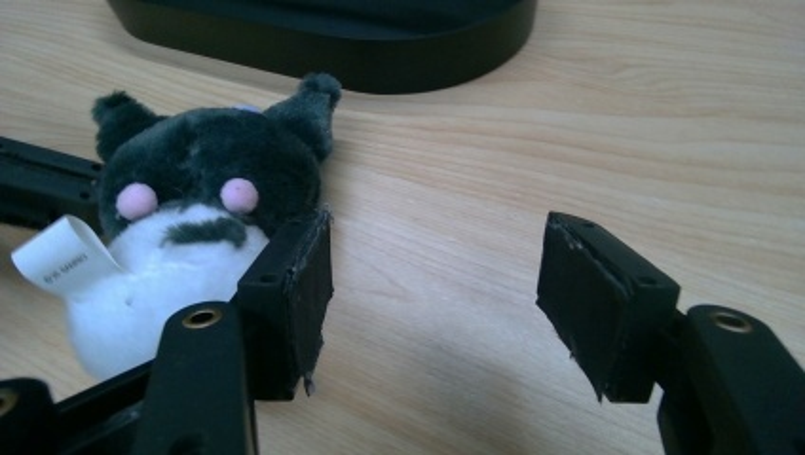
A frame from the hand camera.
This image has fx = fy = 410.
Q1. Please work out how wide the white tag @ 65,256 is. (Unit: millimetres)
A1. Roughly 16 millimetres.

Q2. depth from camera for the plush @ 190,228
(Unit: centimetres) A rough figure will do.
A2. Looks like 10 centimetres.

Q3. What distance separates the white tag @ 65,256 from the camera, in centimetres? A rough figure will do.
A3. It's roughly 9 centimetres from the lens.

